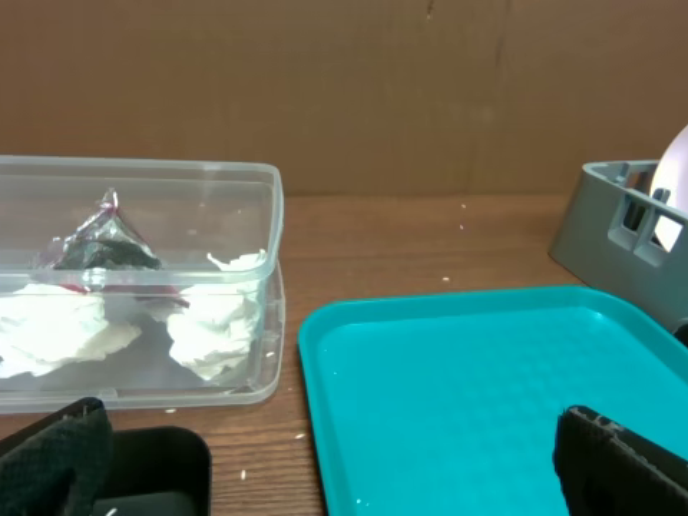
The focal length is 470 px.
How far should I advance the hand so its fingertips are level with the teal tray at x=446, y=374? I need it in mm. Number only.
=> 199
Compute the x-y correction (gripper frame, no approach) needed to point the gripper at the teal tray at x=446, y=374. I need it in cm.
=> right by 8.2, then down by 15.4
